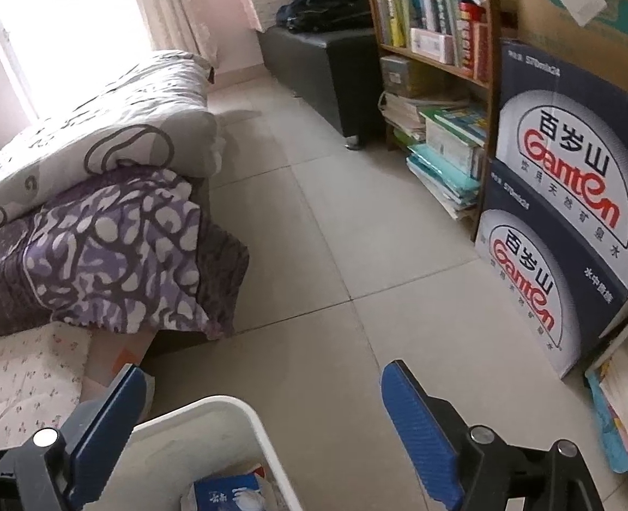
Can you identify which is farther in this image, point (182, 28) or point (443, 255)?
point (182, 28)

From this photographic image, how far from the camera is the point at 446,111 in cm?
74.7

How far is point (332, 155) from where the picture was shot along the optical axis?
1.105 m

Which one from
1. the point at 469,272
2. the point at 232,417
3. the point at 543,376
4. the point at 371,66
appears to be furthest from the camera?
the point at 371,66

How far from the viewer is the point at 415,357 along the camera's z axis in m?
0.565

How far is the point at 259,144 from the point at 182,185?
84.0cm

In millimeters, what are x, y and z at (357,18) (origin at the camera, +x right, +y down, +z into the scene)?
(183, -821, 957)

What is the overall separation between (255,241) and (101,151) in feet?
1.546

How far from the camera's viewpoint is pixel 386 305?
0.651 m

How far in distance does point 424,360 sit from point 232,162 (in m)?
0.955

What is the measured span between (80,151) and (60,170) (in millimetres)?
52

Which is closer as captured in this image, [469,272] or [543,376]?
[543,376]

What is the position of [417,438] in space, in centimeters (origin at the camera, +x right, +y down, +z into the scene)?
(3.1, 5.0, 8.1)

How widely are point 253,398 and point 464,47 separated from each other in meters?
0.759

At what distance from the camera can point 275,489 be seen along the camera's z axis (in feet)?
1.233

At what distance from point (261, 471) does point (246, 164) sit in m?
1.006

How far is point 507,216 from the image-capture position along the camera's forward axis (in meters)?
0.559

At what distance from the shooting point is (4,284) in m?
0.358

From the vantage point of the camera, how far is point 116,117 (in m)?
0.463

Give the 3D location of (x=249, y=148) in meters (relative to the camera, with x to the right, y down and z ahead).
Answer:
(-0.241, -0.420, 1.250)

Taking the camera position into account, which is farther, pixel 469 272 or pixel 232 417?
pixel 469 272

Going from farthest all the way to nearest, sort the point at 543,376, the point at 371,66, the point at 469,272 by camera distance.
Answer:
the point at 371,66 → the point at 469,272 → the point at 543,376

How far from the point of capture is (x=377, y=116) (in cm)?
100.7
